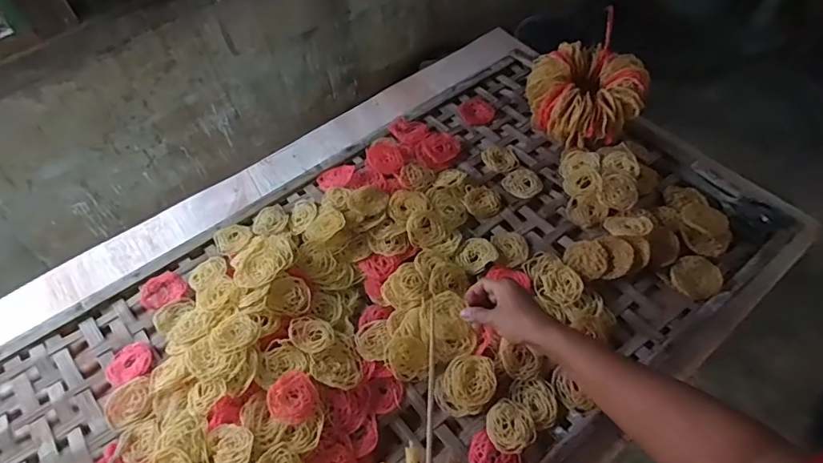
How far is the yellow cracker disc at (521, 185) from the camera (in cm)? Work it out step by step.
Opposite edges: (500, 183), (542, 183)
True size ≈ 7.5 cm
Size in pixels = 542 - 500 = 42 px
Focal length ≈ 490 px
Distance from the camera = focal length * true size / size in pixels = 490 * 7.5 / 42 = 87.5 cm
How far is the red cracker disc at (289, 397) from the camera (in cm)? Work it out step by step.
Opposite edges: (293, 370), (293, 425)
True size ≈ 7.3 cm
Size in pixels = 425 - 370 = 55 px
Distance from the camera = focal length * true size / size in pixels = 490 * 7.3 / 55 = 65.0 cm
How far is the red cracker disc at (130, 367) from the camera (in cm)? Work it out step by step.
Opposite edges: (104, 375), (154, 352)
True size ≈ 8.1 cm
Size in pixels = sqrt((154 - 104)^2 + (375 - 352)^2) = 55 px
Distance from the camera = focal length * true size / size in pixels = 490 * 8.1 / 55 = 72.2 cm
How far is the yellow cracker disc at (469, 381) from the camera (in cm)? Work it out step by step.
Opposite edges: (469, 354), (469, 415)
True size ≈ 8.5 cm
Size in pixels = 415 - 354 = 61 px
Distance from the camera = focal length * true size / size in pixels = 490 * 8.5 / 61 = 68.3 cm
